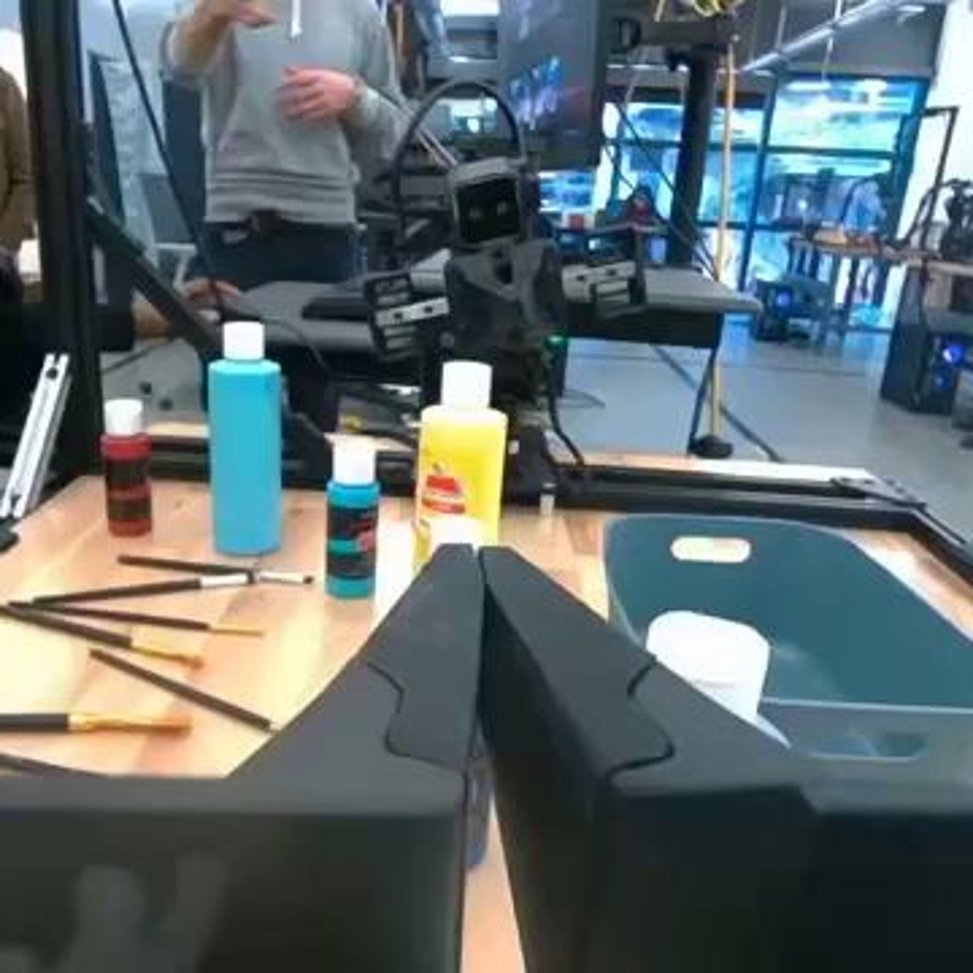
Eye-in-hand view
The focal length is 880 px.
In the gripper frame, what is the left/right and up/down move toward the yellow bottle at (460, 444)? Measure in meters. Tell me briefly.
Go 0.020 meters to the right and 0.092 meters down.
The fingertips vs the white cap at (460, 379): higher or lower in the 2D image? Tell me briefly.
The fingertips are lower in the 2D image.
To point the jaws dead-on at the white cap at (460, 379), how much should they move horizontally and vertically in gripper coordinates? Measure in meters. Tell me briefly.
Shift 0.021 meters to the right and 0.060 meters down.
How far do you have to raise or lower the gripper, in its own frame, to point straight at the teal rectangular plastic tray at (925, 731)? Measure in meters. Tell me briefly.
Shift 0.154 meters down.
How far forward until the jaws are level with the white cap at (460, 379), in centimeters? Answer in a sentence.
To be level with the white cap at (460, 379), the gripper must still advance 39.2 centimeters.
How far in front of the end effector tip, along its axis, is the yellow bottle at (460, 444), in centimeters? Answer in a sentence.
Along the tool axis, the yellow bottle at (460, 444) sits beyond the tool tip by 36.9 centimeters.
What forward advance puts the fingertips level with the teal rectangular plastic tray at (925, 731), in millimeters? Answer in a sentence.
Counting only the direction the gripper points, the teal rectangular plastic tray at (925, 731) is ahead of the jaw tips by 193 millimeters.
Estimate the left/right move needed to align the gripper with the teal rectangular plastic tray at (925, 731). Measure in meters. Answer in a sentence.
Measured left/right from the fingertips, the teal rectangular plastic tray at (925, 731) sits 0.195 meters to the right.
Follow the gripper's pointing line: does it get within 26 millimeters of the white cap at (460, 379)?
no
